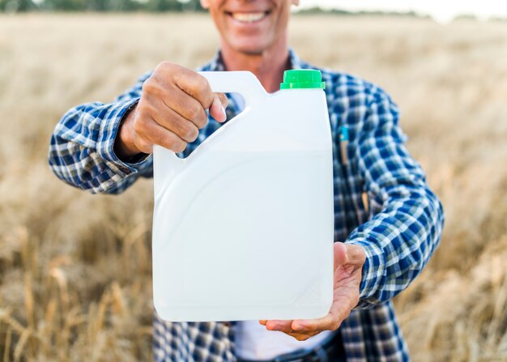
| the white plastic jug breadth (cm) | 22 |
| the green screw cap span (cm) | 4 |
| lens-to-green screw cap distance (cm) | 96 |
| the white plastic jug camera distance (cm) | 96 |
